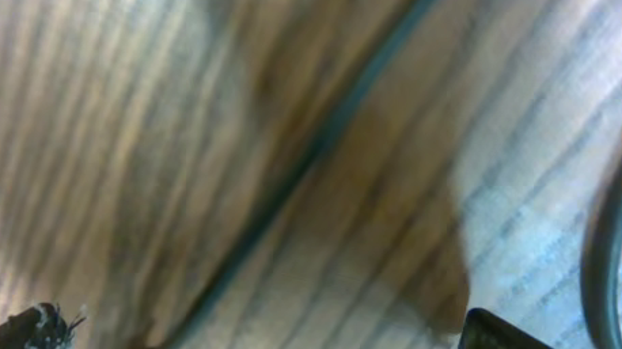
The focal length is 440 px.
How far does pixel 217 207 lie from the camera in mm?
95

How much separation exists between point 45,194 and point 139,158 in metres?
0.025

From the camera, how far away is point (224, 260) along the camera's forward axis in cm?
10.0

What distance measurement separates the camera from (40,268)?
4.04 inches

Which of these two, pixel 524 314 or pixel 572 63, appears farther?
pixel 524 314

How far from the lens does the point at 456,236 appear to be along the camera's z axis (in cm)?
9.6

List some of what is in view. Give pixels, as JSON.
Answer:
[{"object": "thin cable", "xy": [300, 163]}]

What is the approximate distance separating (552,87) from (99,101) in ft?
0.285

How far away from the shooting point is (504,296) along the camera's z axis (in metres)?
0.102

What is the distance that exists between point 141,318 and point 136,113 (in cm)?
5.3

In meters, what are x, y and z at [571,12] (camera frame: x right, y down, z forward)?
(0.044, -0.028, 0.079)

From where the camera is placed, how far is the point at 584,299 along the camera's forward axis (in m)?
0.101

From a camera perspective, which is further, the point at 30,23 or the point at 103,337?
the point at 103,337

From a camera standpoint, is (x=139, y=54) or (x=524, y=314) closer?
(x=139, y=54)

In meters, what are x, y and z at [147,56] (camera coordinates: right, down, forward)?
(-0.032, -0.023, 0.083)

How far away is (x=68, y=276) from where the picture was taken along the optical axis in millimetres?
103

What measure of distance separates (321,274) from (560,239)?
50 millimetres

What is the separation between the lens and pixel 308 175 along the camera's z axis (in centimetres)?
9.2
